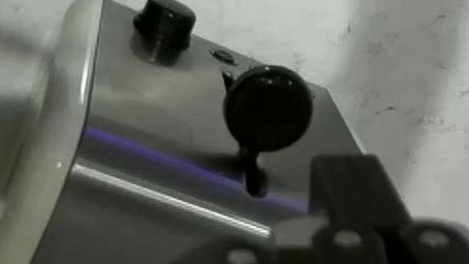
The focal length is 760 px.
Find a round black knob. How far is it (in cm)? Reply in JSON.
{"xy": [267, 103], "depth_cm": 26.8}
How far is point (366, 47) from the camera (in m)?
0.43
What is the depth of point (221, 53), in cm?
37.5
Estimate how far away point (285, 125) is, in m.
0.27
